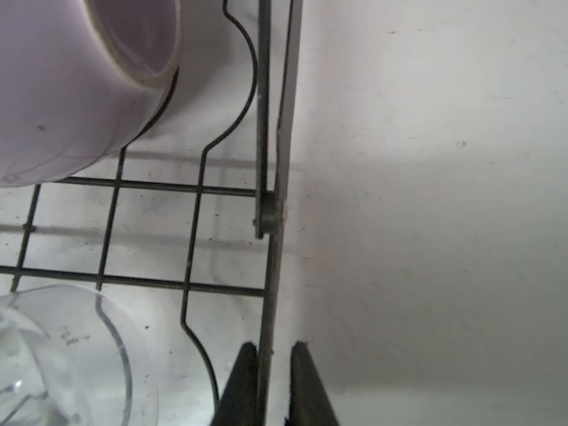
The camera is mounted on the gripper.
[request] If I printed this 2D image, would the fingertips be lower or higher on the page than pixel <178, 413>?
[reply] Higher
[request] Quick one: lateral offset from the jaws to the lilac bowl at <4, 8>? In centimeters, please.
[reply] 5.5 centimeters left
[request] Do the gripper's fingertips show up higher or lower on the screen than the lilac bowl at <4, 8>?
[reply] Lower
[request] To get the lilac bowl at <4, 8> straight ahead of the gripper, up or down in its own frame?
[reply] Up
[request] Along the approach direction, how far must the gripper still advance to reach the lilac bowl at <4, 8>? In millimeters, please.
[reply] About 12 millimeters
